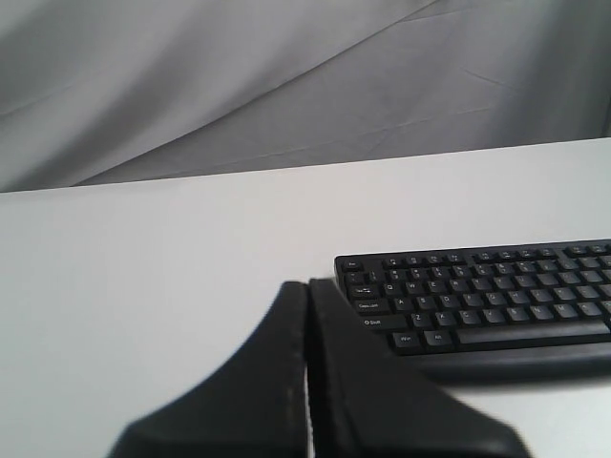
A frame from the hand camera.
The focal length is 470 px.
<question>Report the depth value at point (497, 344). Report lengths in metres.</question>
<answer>0.335m</answer>
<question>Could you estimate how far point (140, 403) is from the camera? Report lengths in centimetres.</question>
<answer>33.5cm</answer>
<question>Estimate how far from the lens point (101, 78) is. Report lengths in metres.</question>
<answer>0.847m</answer>
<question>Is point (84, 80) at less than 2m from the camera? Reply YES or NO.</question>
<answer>YES</answer>
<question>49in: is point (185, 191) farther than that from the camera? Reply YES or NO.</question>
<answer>NO</answer>
